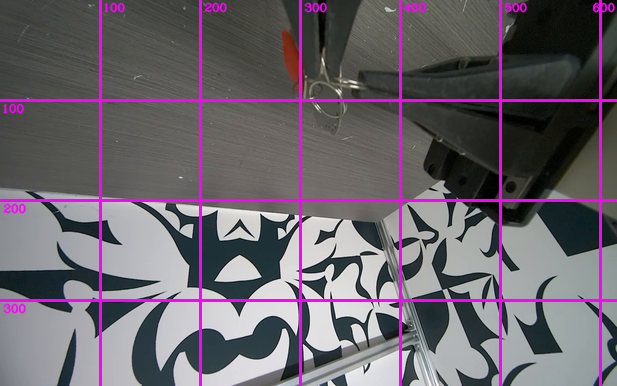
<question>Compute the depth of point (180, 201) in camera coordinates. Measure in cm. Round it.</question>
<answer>53</answer>
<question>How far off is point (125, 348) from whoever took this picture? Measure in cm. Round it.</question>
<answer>39</answer>
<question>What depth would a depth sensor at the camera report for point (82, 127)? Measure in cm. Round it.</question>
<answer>32</answer>
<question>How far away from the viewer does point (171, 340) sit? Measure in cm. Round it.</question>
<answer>42</answer>
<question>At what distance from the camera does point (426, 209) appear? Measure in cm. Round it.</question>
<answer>80</answer>
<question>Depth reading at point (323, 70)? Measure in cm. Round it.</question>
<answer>9</answer>
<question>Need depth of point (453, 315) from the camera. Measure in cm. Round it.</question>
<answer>68</answer>
